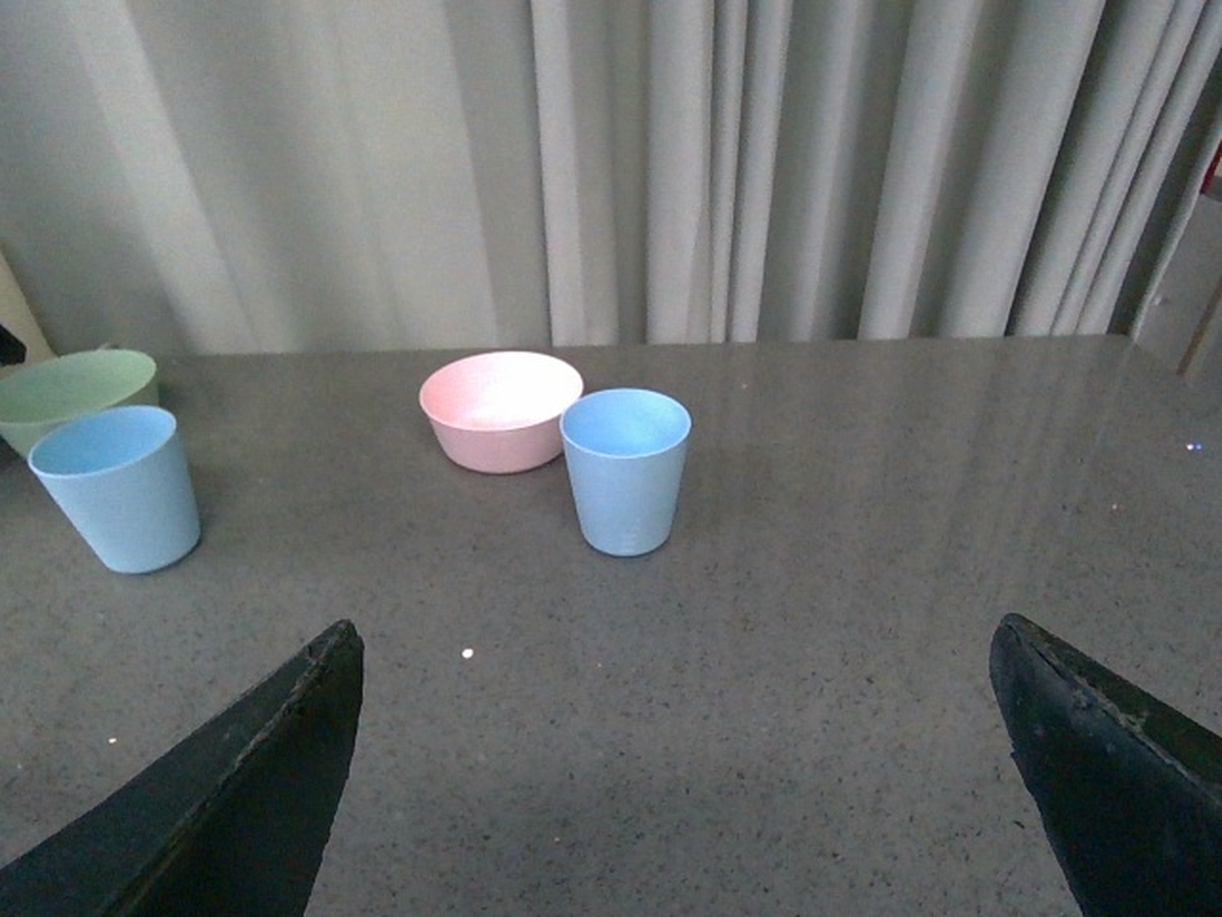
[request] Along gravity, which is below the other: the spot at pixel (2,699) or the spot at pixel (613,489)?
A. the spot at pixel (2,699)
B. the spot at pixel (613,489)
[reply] A
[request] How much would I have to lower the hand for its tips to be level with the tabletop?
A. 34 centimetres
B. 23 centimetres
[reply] B
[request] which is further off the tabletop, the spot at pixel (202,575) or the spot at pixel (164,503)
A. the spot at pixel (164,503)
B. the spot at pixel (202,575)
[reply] A
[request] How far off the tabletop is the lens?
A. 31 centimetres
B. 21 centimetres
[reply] A
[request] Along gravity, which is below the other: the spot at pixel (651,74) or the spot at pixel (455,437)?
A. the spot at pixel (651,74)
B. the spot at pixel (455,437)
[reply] B
